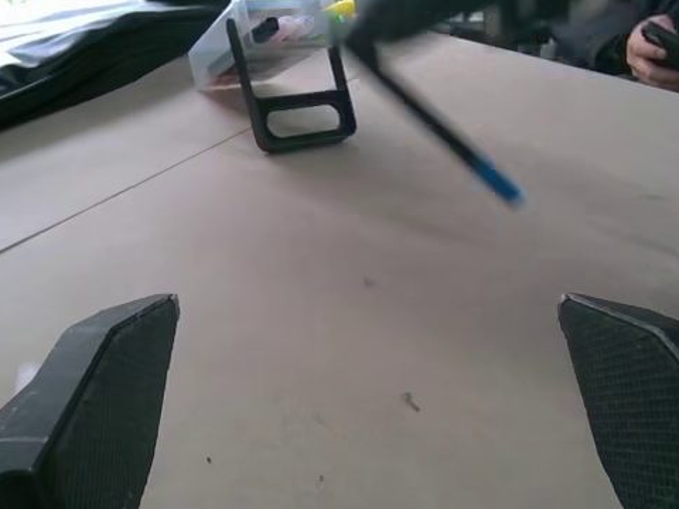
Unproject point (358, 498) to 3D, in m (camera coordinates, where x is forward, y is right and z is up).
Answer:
(0.177, 0.006, -0.080)

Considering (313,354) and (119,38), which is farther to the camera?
(119,38)

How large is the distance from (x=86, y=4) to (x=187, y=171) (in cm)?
28.1

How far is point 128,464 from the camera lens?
72 millimetres

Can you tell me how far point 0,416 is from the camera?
0.060 meters

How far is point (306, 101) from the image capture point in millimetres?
393

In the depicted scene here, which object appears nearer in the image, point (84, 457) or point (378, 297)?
point (84, 457)

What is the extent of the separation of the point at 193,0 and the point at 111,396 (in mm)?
544

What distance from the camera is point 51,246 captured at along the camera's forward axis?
26.8 centimetres

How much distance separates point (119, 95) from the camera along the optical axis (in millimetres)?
430

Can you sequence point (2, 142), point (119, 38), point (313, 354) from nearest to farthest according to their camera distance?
point (313, 354), point (2, 142), point (119, 38)

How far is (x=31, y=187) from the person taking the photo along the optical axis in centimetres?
30.9

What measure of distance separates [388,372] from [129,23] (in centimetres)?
36.0

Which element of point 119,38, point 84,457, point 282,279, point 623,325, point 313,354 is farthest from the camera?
point 119,38

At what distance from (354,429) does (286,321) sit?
0.203ft

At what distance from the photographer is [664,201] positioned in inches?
15.37

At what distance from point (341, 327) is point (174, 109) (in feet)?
0.857

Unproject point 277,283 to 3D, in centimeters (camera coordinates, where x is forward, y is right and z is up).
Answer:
(26.5, -3.0, -1.4)

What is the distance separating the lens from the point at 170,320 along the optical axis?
9.5 centimetres

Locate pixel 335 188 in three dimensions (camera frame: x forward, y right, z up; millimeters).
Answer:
(356, -3, 41)

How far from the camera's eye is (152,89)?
44.9 centimetres

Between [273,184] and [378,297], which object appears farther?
[273,184]

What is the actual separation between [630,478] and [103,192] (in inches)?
11.94
